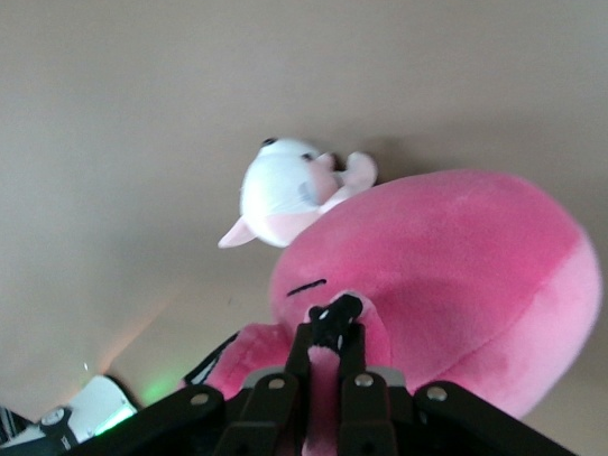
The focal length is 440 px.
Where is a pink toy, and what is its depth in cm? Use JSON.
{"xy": [472, 271], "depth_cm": 19.1}
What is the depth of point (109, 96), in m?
0.733
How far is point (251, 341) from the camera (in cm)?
16.3
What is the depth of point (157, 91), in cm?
68.0
